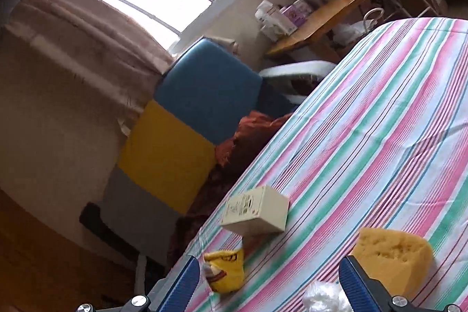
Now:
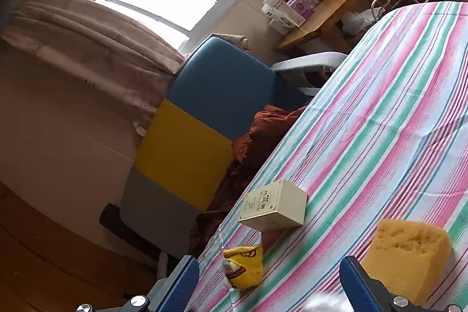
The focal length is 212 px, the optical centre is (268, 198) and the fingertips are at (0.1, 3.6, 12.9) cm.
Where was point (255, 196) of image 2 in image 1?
[238, 200]
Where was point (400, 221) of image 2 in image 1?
[381, 230]
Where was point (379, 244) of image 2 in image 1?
[361, 251]
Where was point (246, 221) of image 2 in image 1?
[228, 226]
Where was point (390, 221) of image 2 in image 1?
[372, 229]
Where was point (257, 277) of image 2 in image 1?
[238, 282]
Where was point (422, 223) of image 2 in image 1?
[403, 232]
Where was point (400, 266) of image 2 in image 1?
[381, 273]
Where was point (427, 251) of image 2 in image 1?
[408, 259]
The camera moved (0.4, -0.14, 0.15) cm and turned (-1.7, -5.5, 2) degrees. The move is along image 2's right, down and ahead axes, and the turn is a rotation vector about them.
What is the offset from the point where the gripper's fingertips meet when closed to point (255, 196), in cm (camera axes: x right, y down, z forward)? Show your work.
In image 1: (238, 200)
Lens distortion: small
With the camera's turn undone = (238, 200) rotated by (1.7, 5.5, -2) degrees = (259, 194)
Disparity in x = 259 − 255 = 4 px, too small to triangulate
Estimated depth ≈ 32.6 cm
Right of the camera = (x − centre x) × depth ÷ focal length = (255 − 268) × 32.6 ÷ 212 = -2.0 cm
Down from the camera = (y − centre y) × depth ÷ focal length = (196 − 198) × 32.6 ÷ 212 = -0.3 cm
Offset = (right, down, depth) − fingertips = (-2.0, -0.3, 32.6) − (0.1, 3.6, 12.9) = (-2.1, -3.9, 19.7) cm
Between the fingers? no
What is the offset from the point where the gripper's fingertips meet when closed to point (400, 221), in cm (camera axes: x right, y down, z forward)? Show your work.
In image 1: (381, 230)
Lens distortion: too large to triangulate
Estimated depth ≈ 15.5 cm
Right of the camera ≈ 11.3 cm
Down from the camera ≈ 2.0 cm
Offset = (right, down, depth) − fingertips = (11.3, 2.0, 15.5) − (0.1, 3.6, 12.9) = (11.2, -1.6, 2.6) cm
Between the fingers? no
